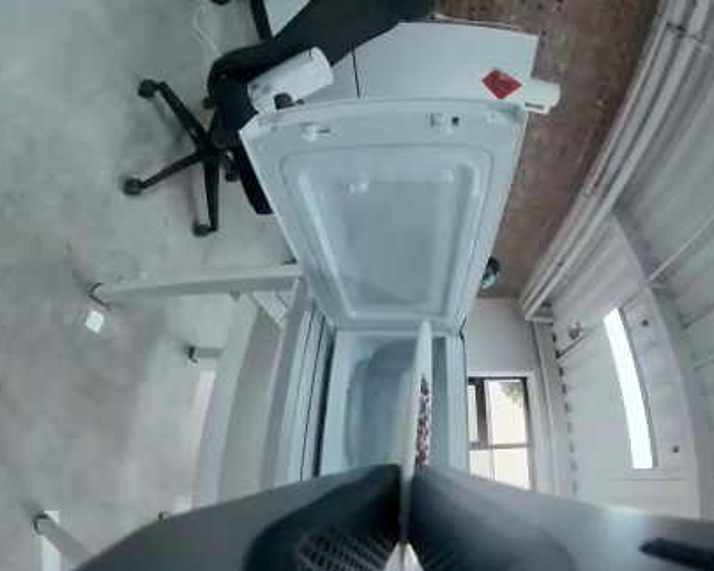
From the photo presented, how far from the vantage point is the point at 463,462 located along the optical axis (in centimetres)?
29.6

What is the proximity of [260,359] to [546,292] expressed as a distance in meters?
2.781

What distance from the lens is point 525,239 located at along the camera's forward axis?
2329 millimetres

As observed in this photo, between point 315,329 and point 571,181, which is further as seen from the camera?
point 571,181

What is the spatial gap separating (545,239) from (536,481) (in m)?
2.620

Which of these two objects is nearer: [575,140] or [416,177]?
[416,177]

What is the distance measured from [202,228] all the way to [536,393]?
335.8 cm

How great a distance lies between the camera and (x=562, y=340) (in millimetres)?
2433

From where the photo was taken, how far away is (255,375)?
1.826 feet

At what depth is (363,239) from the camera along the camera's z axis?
0.302 meters

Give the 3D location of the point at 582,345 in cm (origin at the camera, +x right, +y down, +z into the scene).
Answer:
(224.8, 53.2, 205.4)

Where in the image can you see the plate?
(417, 400)

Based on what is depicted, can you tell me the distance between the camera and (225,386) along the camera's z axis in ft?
1.559

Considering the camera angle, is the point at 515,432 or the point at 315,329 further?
the point at 515,432

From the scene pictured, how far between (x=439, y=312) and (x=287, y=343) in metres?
0.236

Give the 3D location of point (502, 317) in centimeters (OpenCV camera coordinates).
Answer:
(181.1, 35.7, 299.7)

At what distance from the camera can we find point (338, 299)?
0.390 meters

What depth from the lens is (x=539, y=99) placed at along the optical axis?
107.9 centimetres
